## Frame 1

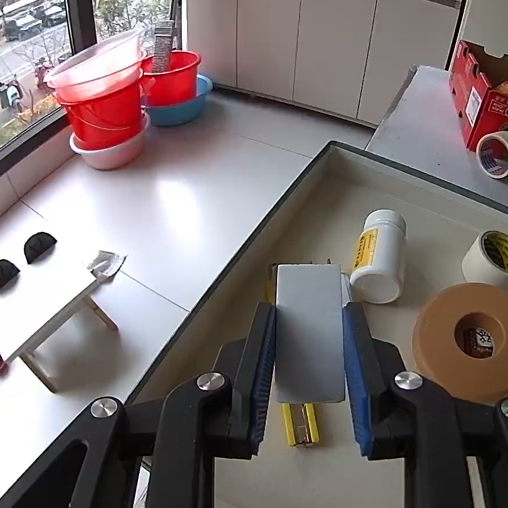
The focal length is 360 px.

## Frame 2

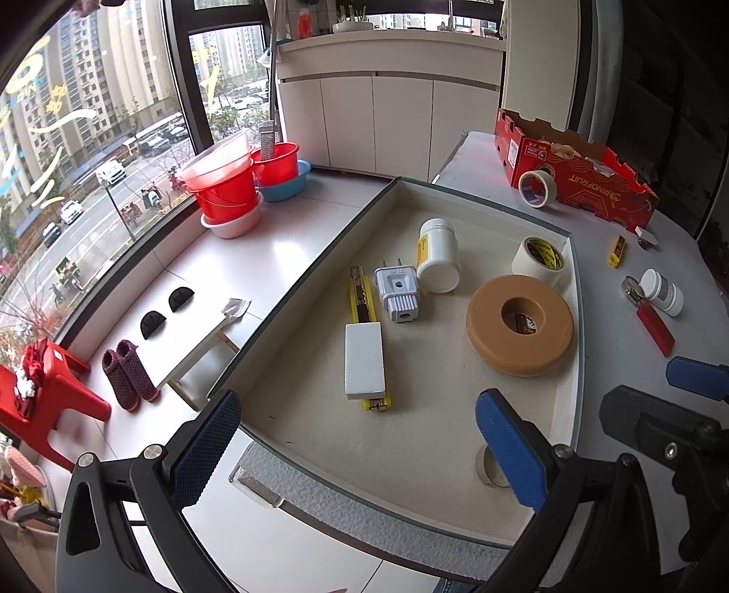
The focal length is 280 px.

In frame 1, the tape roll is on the right.
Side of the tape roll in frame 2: right.
